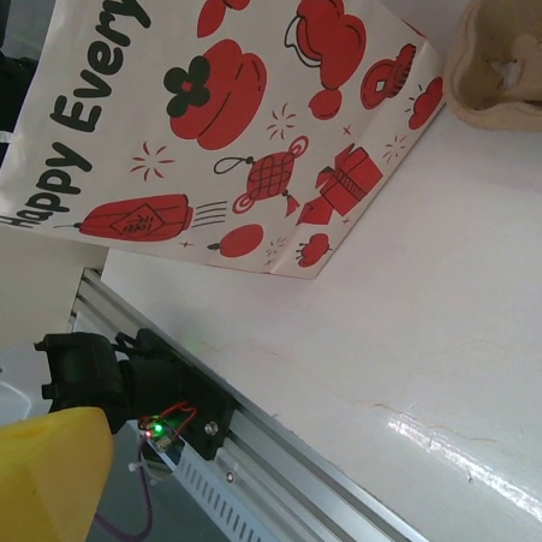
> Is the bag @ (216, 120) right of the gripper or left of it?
I'm going with left.
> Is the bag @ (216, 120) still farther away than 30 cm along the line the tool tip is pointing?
No
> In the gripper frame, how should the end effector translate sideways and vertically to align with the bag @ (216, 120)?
It's 7.0 cm left and 2.6 cm up.
